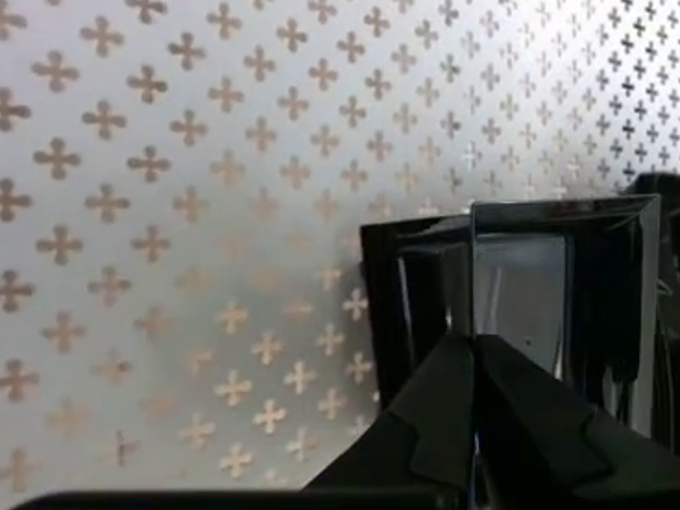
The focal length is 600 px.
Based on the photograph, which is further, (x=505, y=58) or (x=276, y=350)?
(x=505, y=58)

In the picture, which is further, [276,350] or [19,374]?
[276,350]

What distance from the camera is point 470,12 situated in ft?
0.564

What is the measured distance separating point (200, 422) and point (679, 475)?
99 mm

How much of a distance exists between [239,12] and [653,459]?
121 mm

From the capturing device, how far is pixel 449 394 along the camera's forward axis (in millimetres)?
79

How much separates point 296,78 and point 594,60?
0.118 meters

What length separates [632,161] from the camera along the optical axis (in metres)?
0.214

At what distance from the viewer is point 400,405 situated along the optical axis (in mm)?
76

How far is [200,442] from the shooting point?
0.132 metres

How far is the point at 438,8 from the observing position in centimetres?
16.6

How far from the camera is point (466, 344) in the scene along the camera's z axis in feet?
0.323

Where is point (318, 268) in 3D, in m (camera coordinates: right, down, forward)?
(-0.005, 0.003, 0.147)

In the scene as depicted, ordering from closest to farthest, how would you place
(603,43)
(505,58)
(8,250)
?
(8,250) → (505,58) → (603,43)

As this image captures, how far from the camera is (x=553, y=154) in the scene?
191 mm

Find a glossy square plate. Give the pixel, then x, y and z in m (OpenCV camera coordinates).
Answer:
[566, 287], at (0.055, 0.008, 0.140)

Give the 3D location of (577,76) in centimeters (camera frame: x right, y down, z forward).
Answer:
(8.1, -6.1, 19.7)

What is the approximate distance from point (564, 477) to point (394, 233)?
8.5cm
